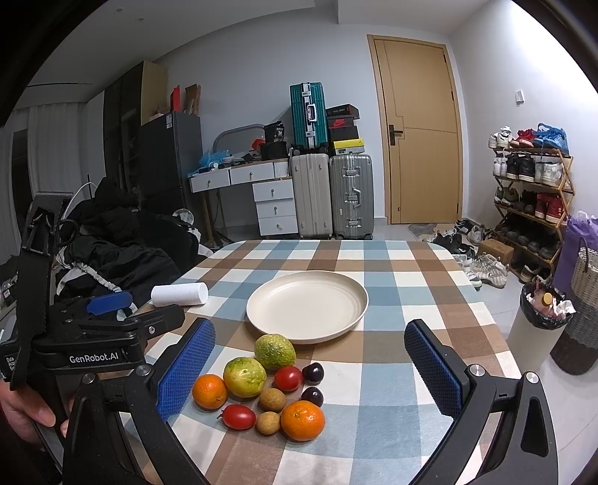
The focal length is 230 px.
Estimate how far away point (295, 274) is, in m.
0.479
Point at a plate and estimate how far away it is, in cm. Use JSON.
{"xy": [308, 307], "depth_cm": 40.8}
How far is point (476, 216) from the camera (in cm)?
221.9
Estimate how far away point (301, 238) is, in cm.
210.0
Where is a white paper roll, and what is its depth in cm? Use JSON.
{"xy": [187, 293], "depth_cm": 42.1}
